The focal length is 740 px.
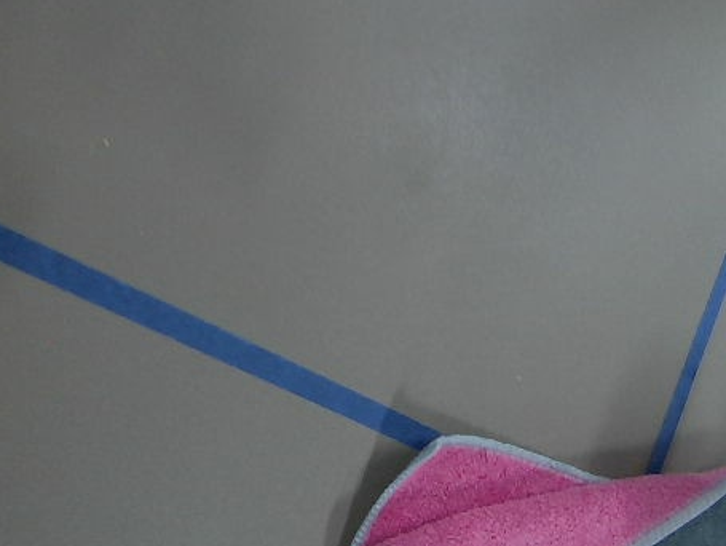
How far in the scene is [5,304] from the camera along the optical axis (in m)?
0.228

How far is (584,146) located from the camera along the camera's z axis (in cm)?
31.7

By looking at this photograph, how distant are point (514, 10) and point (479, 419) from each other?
6.61 inches

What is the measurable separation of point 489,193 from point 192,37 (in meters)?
0.128

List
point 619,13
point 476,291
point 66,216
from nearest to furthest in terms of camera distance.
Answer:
1. point 66,216
2. point 476,291
3. point 619,13

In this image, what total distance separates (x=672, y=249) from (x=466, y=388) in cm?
12.7

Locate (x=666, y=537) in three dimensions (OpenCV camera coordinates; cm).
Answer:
(14.1, 12.3, 34.1)

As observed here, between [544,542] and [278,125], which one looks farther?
[544,542]

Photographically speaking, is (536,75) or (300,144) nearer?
(300,144)

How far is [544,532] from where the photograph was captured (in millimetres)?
304

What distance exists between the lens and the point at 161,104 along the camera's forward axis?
0.242 metres

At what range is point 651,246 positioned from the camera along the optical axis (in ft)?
1.109

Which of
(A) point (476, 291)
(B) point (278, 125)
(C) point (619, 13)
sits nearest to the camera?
(B) point (278, 125)

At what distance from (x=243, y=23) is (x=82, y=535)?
0.576ft

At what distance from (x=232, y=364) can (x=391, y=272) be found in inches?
2.70

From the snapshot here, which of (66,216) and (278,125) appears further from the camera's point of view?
(278,125)

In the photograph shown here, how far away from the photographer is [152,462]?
249 millimetres

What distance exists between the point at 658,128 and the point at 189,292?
8.82 inches

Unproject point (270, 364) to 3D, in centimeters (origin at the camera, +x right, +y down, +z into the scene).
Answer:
(-3.3, 3.2, 26.4)

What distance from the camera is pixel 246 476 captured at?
0.864 feet

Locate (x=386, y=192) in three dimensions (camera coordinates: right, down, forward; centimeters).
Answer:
(0.9, -3.0, 27.9)

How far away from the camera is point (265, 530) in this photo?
0.268m

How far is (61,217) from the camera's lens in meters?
0.232
